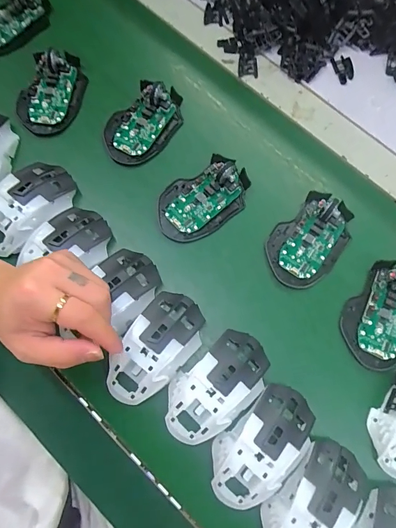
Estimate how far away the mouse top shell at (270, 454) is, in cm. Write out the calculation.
Endpoints: (306, 402), (215, 495)
True span ≈ 12.1 cm
Span in the image = √((306 - 215)² + (495 - 402)²) = 130 px
Focal length ≈ 360 px
Depth = focal length × true span / span in the image = 360 × 12.1 / 130 = 33.5 cm
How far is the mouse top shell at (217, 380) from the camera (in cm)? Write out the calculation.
Endpoints: (259, 343), (169, 433)
True span ≈ 12.2 cm
Span in the image = √((259 - 169)² + (433 - 343)²) = 127 px
Depth = focal length × true span / span in the image = 360 × 12.2 / 127 = 34.6 cm
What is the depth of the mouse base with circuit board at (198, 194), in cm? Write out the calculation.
Endpoints: (161, 230), (246, 171)
True span ≈ 11.8 cm
Span in the image = √((246 - 161)² + (230 - 171)²) = 103 px
Depth = focal length × true span / span in the image = 360 × 11.8 / 103 = 41.2 cm
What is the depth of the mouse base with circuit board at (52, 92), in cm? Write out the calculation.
Endpoints: (67, 52), (37, 136)
True span ≈ 11.1 cm
Span in the image = √((67 - 37)² + (136 - 52)²) = 89 px
Depth = focal length × true span / span in the image = 360 × 11.1 / 89 = 44.9 cm
